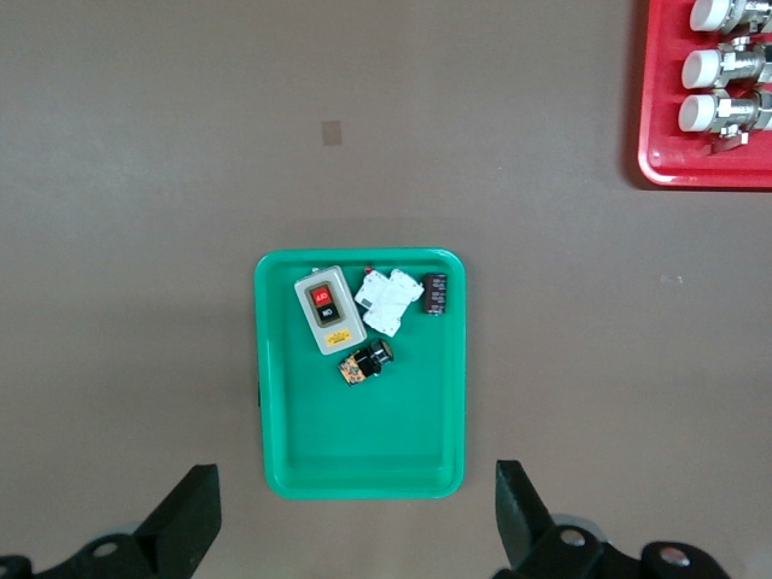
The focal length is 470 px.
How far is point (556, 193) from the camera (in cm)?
59.0
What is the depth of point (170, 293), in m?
0.61
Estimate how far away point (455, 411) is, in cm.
61.3
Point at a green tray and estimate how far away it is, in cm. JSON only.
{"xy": [381, 437], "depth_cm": 63.8}
